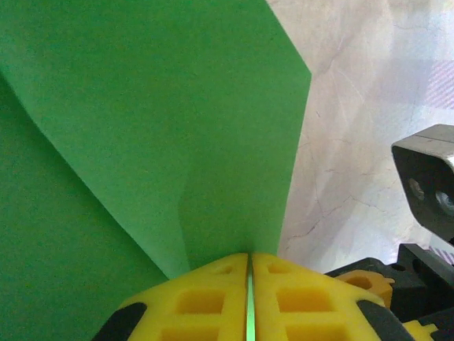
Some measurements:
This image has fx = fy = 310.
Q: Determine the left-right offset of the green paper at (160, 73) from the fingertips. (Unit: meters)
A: Best guess: 0.022 meters to the left.
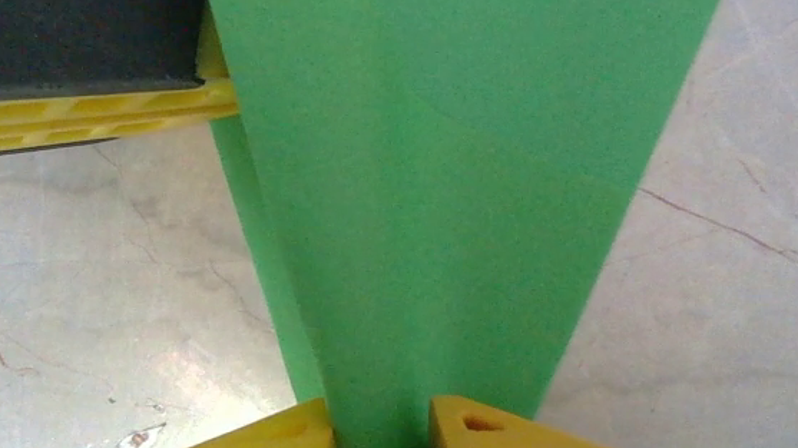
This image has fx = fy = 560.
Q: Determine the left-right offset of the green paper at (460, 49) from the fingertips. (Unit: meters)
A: Best guess: 0.013 meters to the right.
